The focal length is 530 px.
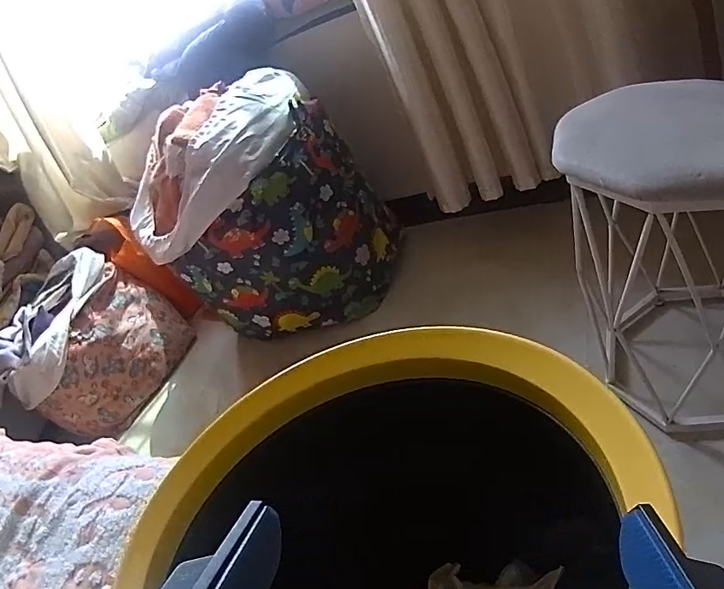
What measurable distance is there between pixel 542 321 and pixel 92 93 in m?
1.638

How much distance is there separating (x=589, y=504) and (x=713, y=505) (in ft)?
1.791

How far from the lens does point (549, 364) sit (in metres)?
0.218

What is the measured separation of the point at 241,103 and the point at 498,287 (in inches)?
27.11

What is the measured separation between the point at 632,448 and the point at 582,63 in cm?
104.4

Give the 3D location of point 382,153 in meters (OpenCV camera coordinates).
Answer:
(0.045, -0.369, 1.339)

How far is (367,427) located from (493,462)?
74 millimetres

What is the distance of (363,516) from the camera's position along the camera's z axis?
1.046ft

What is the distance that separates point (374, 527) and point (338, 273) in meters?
0.896

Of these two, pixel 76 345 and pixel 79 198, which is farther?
pixel 79 198

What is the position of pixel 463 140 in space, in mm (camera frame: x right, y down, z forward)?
(215, -348, 1124)

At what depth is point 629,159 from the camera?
1.657ft

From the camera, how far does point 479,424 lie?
26.4 centimetres

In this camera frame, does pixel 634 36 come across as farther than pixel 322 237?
No

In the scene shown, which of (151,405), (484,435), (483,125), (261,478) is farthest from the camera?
(151,405)

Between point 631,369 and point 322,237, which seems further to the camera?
point 322,237

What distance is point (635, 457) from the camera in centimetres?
16.2

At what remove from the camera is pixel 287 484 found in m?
0.297

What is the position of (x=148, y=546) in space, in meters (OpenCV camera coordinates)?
(-0.122, 0.129, 0.246)

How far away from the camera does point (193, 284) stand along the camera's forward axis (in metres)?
1.273

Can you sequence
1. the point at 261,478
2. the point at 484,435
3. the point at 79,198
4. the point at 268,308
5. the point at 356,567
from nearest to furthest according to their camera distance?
the point at 484,435 → the point at 261,478 → the point at 356,567 → the point at 268,308 → the point at 79,198

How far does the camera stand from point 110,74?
5.556 feet

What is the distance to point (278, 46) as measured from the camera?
1.250 meters
